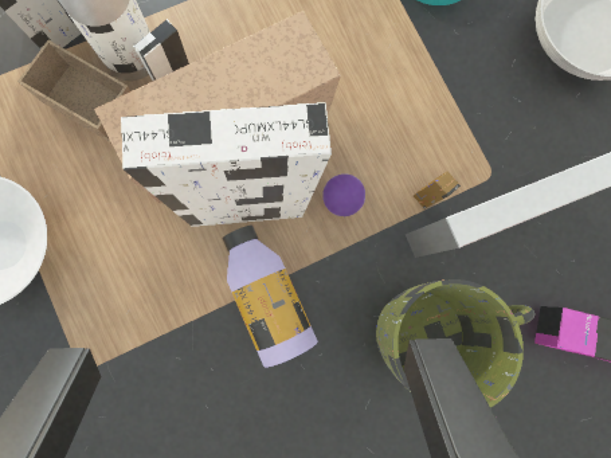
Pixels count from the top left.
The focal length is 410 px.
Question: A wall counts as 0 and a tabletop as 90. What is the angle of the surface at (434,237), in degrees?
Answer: 0

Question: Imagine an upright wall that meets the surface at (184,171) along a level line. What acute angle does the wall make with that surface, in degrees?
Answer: 1

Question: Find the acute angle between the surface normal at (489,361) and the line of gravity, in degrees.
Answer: 85

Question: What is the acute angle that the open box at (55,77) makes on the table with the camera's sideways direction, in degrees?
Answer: 30

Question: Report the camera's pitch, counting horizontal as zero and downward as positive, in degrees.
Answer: 80

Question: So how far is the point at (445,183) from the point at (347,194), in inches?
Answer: 3.3

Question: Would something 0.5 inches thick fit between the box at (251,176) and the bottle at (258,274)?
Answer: No.

